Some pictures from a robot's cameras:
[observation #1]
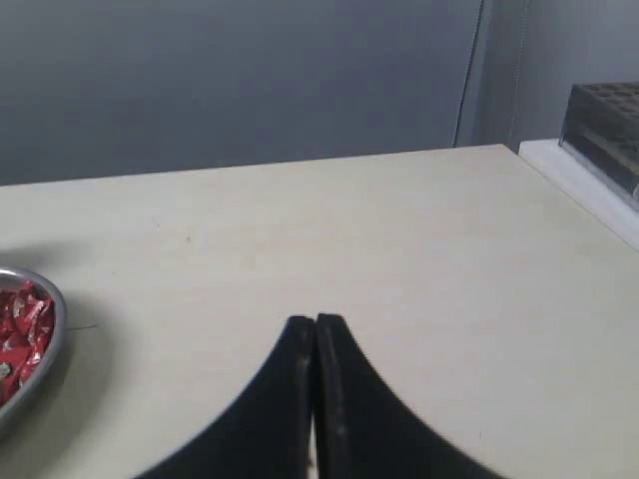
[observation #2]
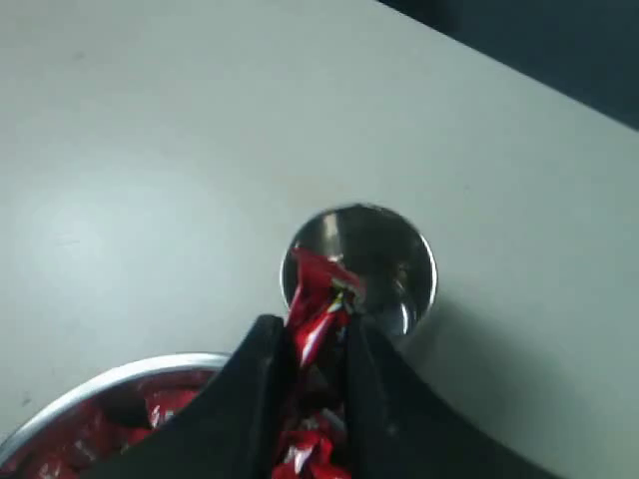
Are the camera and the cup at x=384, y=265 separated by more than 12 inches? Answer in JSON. {"result": false}
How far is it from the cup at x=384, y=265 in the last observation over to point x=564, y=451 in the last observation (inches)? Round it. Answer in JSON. {"result_in": 5}
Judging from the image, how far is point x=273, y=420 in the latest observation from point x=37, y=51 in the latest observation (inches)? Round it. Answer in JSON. {"result_in": 18}
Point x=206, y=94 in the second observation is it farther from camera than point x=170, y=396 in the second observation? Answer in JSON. {"result": true}
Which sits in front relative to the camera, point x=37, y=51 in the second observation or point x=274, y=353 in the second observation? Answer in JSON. {"result": "point x=274, y=353 in the second observation"}
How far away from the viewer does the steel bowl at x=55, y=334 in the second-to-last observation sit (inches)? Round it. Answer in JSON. {"result_in": 14}
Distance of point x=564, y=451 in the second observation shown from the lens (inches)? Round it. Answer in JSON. {"result_in": 9}
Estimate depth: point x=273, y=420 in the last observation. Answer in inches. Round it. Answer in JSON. {"result_in": 4}
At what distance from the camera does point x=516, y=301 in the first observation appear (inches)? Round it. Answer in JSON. {"result_in": 17}
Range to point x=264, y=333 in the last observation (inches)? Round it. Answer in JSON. {"result_in": 4}
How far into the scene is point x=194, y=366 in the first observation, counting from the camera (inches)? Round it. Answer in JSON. {"result_in": 15}
